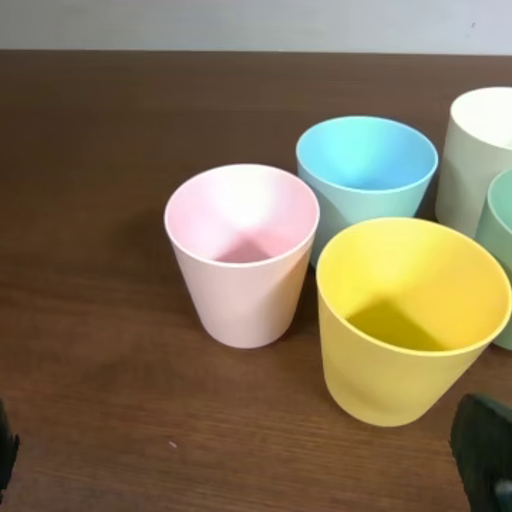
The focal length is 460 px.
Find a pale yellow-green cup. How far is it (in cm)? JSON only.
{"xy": [414, 286], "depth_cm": 23.2}
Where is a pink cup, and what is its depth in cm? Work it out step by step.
Position in the image: (241, 215)
Endpoints: (212, 334), (254, 165)
Apparent span = √((254 − 212)² + (334 − 165)²) = 174 px
Real span ≈ 9.6 cm
Depth = focal length × real span / apparent span = 460 × 9.6 / 174 = 25.4 cm
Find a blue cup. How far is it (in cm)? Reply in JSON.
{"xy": [367, 157], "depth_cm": 29.4}
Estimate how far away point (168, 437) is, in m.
0.234
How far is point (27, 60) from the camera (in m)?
0.608
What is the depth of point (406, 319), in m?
0.246
